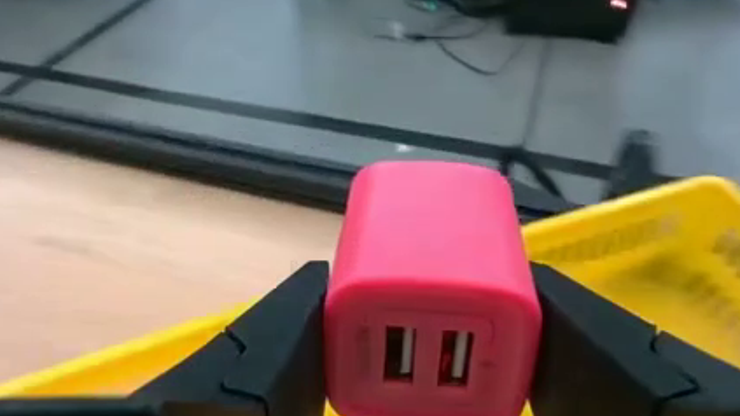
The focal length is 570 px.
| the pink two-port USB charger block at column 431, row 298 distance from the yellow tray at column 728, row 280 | 0.20 m |
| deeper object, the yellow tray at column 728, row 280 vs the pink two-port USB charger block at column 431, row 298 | The yellow tray |
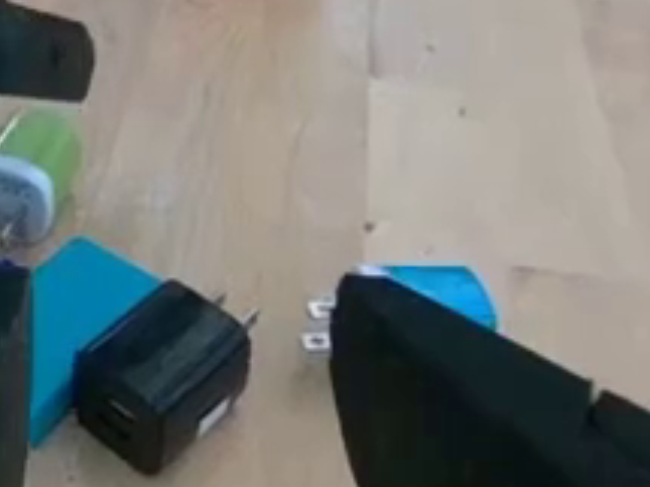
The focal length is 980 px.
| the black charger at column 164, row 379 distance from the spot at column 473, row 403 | 0.18 m |
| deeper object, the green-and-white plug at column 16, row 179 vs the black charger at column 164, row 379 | The green-and-white plug |
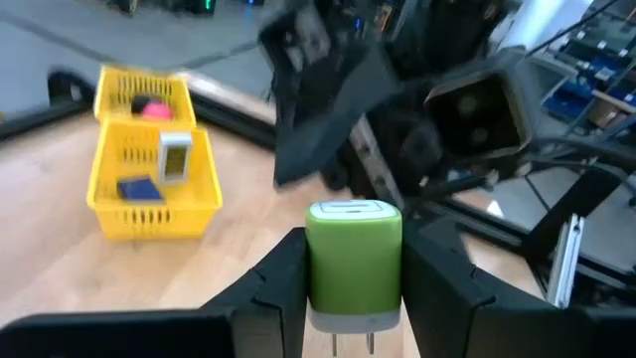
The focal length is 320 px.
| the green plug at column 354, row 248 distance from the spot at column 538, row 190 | 3.54 m |
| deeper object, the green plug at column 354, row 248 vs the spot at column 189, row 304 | The spot at column 189, row 304 |
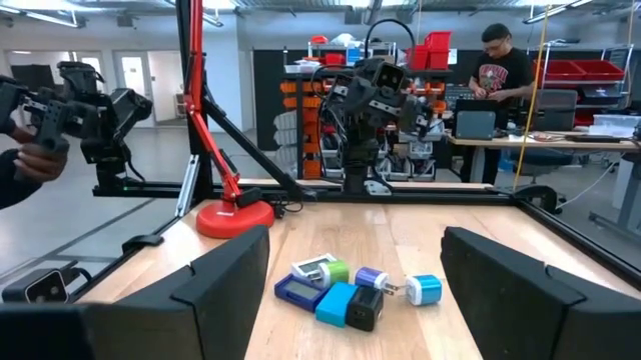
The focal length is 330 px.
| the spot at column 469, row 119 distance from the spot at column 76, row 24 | 5.77 m |
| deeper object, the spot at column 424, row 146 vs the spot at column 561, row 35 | The spot at column 561, row 35 |
